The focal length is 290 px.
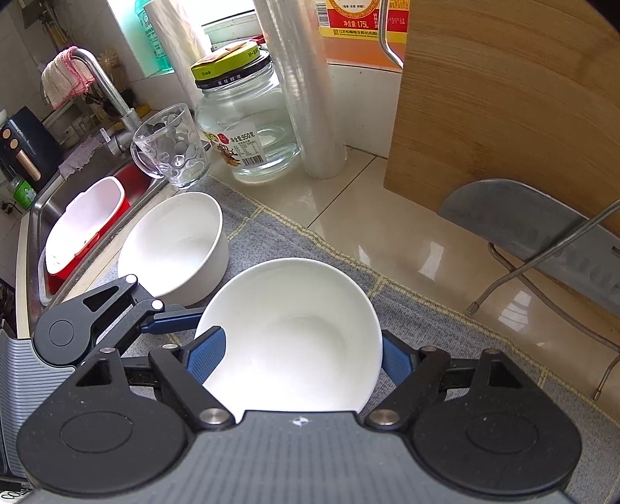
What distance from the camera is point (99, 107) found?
2.373ft

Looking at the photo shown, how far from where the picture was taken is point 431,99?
0.140 meters

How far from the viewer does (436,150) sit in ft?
0.506

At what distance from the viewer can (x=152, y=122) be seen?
0.316m

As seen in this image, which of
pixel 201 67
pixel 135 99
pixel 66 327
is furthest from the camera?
pixel 135 99

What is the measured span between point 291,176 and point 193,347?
25.1 centimetres

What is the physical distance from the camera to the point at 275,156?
0.981 ft

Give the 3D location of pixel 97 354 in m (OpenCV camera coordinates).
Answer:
(-0.067, 0.029, 0.075)

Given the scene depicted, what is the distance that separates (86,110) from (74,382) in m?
1.165

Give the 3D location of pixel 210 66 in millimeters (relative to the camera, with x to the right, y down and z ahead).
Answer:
(-83, -186, 213)

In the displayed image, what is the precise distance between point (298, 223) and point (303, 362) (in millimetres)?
153

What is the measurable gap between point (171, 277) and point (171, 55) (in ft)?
0.902

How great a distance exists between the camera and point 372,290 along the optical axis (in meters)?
0.211

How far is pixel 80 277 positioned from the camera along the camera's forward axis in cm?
32.5

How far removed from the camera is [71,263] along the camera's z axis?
0.346 metres

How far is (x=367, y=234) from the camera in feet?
0.812

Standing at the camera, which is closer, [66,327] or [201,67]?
[66,327]

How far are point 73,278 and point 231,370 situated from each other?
1.112ft

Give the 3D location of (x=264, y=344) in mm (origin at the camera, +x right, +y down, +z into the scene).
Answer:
(-20, 45, 159)

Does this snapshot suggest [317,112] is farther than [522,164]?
Yes

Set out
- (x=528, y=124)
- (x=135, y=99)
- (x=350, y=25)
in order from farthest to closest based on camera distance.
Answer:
(x=135, y=99) > (x=350, y=25) > (x=528, y=124)

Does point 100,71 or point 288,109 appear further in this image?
point 100,71

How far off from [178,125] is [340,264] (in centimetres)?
24.4
